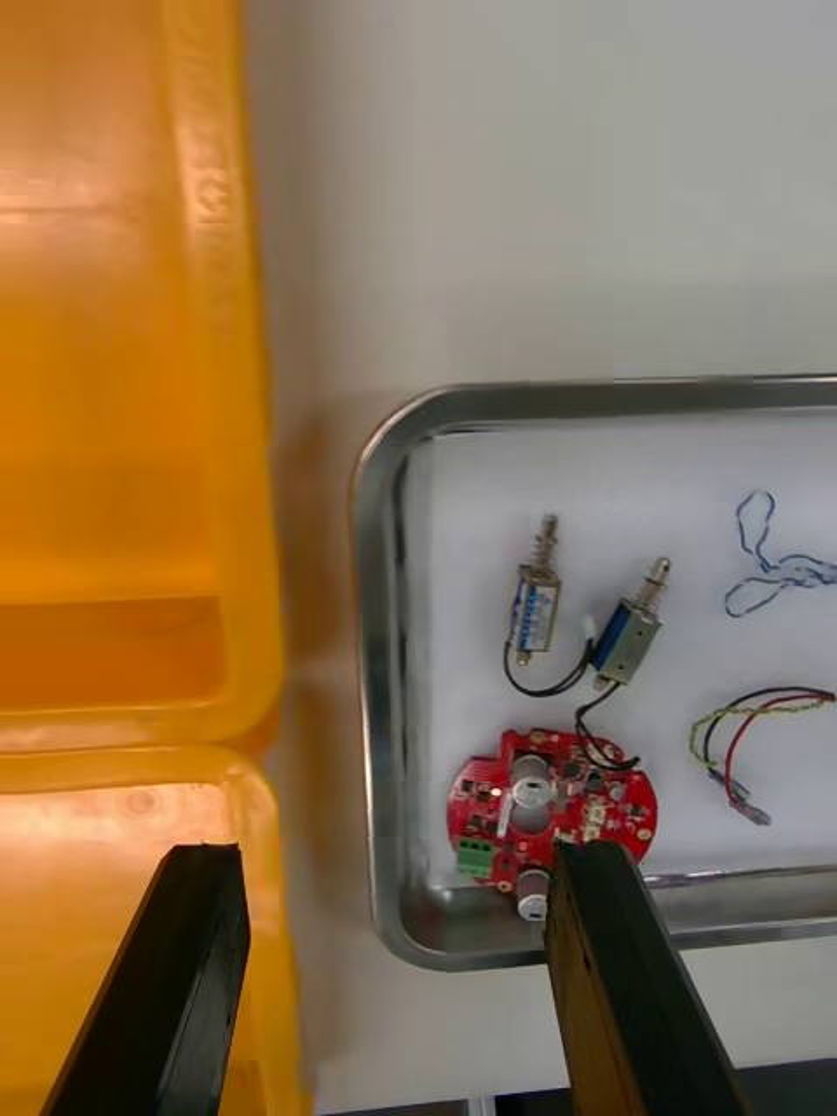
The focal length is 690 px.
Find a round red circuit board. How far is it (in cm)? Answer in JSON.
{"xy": [480, 808], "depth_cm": 30.1}
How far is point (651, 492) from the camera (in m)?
0.263
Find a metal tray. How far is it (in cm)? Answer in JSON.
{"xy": [414, 916], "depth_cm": 30.2}
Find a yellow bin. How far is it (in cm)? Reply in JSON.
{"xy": [138, 560], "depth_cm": 25.4}
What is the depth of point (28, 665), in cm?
22.3
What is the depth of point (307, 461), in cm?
25.0
